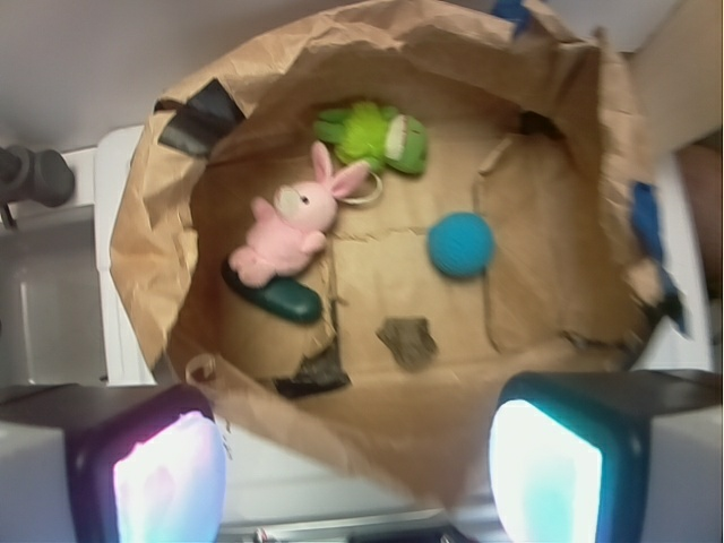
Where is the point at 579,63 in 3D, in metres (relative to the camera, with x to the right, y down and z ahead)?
(0.120, -0.109, 0.178)

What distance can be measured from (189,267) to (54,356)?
27.6 cm

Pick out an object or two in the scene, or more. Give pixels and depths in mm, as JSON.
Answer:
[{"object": "crumpled paper bag basin", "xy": [147, 239], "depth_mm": 164}, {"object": "blue ball", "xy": [459, 246], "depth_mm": 221}, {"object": "green plush frog", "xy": [370, 137], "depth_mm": 239}, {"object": "rock", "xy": [406, 341], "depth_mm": 230}, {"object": "pink plush rabbit", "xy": [292, 218], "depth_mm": 226}]

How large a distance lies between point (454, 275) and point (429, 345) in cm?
5.5

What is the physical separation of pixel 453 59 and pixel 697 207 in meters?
0.35

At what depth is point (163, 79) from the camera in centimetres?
23.4

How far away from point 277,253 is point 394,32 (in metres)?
0.14

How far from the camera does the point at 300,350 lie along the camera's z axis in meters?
0.25

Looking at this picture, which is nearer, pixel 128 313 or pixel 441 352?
pixel 128 313

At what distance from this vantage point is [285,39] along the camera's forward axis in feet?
0.60

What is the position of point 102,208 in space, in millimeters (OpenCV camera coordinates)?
(-181, -51, 270)

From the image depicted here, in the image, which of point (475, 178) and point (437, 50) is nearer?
point (437, 50)

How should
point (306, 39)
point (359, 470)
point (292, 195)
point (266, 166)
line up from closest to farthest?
1. point (359, 470)
2. point (306, 39)
3. point (292, 195)
4. point (266, 166)

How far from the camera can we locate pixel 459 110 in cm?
25.6

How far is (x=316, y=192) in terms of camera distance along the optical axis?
0.23 meters

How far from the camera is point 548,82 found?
193 millimetres

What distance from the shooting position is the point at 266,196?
10.37 inches

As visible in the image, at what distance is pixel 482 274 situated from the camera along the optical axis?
253 millimetres
